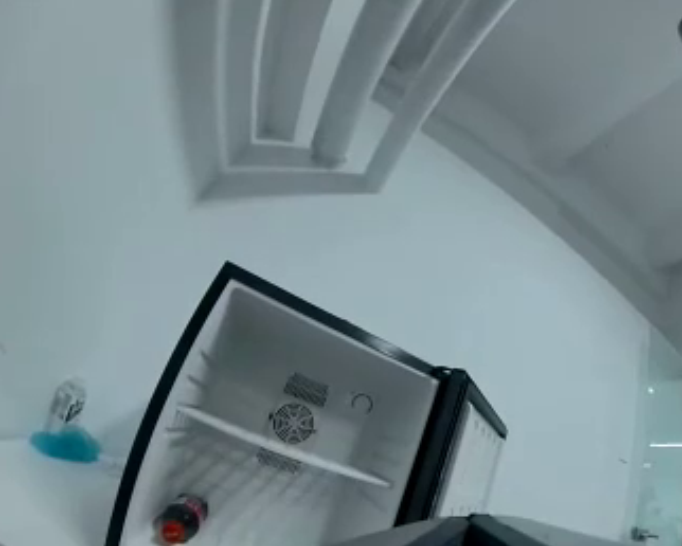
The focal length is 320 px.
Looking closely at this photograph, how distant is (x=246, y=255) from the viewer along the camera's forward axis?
1.098m

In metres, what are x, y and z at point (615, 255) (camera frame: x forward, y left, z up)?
(1.806, -1.964, 0.250)

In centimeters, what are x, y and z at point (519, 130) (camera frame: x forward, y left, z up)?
(183.0, -106.3, 99.0)

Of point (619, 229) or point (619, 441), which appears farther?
point (619, 229)

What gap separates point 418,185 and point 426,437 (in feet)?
3.966

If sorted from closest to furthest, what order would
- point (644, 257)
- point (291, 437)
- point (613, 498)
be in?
point (291, 437), point (613, 498), point (644, 257)

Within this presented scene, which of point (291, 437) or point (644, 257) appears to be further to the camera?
point (644, 257)

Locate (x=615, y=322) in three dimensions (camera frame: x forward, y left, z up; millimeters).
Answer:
(1421, -1614, -226)

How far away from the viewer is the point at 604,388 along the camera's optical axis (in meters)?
1.180

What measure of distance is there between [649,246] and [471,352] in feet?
7.440

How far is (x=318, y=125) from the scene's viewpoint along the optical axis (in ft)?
4.062

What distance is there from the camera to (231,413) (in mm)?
614

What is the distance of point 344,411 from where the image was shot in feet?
2.137

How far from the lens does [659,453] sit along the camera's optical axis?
41.41 inches

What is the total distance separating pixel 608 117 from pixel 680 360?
1952mm

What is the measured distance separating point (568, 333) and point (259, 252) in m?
1.418

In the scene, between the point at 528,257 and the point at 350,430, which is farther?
the point at 528,257

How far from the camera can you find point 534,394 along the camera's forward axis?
108.1cm

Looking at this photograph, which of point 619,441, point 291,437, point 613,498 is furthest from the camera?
point 619,441

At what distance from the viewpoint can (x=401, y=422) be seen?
0.543 metres

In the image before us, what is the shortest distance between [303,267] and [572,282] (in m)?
1.413

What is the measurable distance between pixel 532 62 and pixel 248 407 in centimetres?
207.5

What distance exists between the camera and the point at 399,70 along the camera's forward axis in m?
1.811
